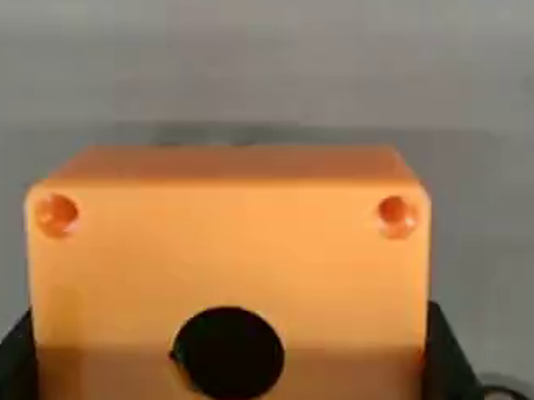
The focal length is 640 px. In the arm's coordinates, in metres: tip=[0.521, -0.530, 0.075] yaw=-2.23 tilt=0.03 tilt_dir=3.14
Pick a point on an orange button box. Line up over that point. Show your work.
Orange button box: at (227, 296)
Spot straight below the gripper: (241, 316)
Gap right in the picture: about -0.001 m
Gap up in the picture: about 0.019 m
Picture right, in the arm's axes = (cos(yaw), sin(yaw)) = (cos(-2.23), sin(-2.23)) = (-0.612, -0.790)
Picture up, in the arm's axes = (-sin(yaw), cos(yaw)) = (0.790, -0.612)
Move = gap right * picture right + gap up * picture up = -0.001 * (-0.612, -0.790) + 0.019 * (0.790, -0.612) = (0.016, -0.011) m
Goal = tip + move = (0.521, -0.530) + (0.016, -0.011) = (0.537, -0.541) m
Distance to move = sqrt(0.016^2 + (-0.011)^2) = 0.019 m
Already lined up (within 0.02 m)? 0.019 < 0.02, so yes
